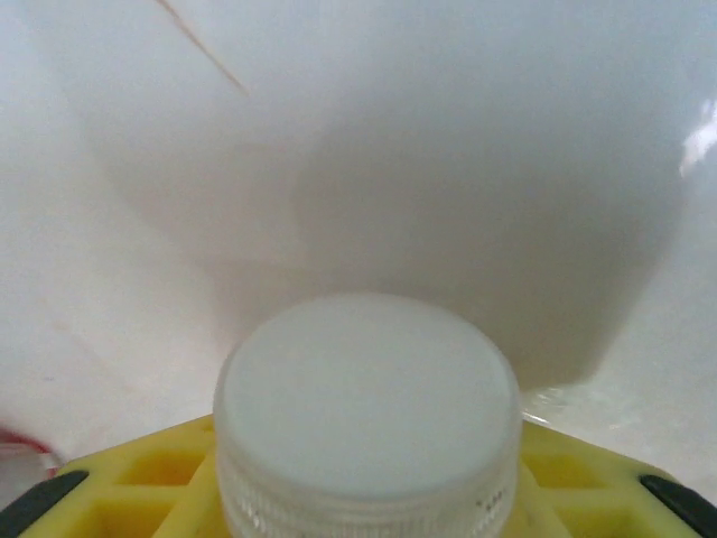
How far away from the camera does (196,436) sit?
2.95 inches

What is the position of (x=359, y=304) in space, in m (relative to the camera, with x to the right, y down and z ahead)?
(0.000, 0.006, 0.077)

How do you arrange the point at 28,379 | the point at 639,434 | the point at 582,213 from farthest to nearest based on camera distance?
the point at 28,379
the point at 639,434
the point at 582,213

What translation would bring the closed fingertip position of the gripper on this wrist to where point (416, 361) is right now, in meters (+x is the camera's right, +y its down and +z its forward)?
(0.007, -0.020, -0.029)

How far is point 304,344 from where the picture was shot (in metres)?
0.068

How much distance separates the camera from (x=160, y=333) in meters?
0.112

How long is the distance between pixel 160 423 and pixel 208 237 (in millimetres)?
91

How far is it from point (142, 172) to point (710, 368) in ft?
0.339

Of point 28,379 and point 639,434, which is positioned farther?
point 28,379

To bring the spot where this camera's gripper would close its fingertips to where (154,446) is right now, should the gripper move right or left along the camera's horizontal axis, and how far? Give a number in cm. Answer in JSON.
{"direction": "left", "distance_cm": 3.5}

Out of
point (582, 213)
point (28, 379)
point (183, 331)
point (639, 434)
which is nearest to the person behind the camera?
point (582, 213)

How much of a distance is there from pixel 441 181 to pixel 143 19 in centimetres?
4.9

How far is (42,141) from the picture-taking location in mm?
83

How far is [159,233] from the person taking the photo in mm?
89

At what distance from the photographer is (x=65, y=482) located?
0.200ft

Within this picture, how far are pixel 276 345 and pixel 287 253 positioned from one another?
0.068ft

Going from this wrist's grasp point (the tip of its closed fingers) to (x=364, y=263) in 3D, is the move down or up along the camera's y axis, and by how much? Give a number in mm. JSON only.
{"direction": "up", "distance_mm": 35}

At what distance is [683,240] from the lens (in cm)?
6.0

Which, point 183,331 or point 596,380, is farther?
point 183,331

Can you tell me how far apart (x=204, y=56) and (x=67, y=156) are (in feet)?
0.130

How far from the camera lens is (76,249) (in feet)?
0.329

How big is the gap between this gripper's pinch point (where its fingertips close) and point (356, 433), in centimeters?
4.1

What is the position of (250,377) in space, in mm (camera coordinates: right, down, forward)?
(-15, 15, 63)

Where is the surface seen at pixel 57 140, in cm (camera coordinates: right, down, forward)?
(-5.6, -2.4, 8.2)

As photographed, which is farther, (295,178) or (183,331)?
(183,331)

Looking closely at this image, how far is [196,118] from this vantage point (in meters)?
0.070
